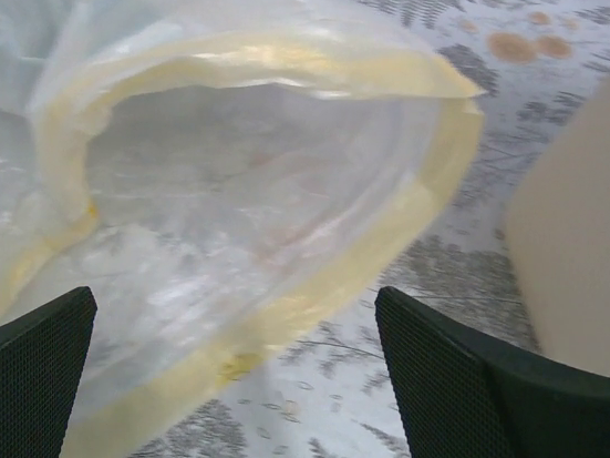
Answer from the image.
**Question:** Next: the surface at (345,333) or the surface at (6,414), which is closer to the camera?
**Answer:** the surface at (6,414)

**Question:** Next: the surface at (422,242) or the surface at (143,282), which is closer to the camera?
**Answer:** the surface at (143,282)

**Question:** Calculate the distance from the surface at (228,349) to the surface at (6,414). A rough figure will do.
**Answer:** 7 inches

**Question:** camera to the surface at (308,352) distance pls
A rough figure will do.
**Answer:** 11 inches

**Question:** Say how far the surface at (308,352) is from the surface at (143,282). A rough figure will do.
**Answer:** 4 inches

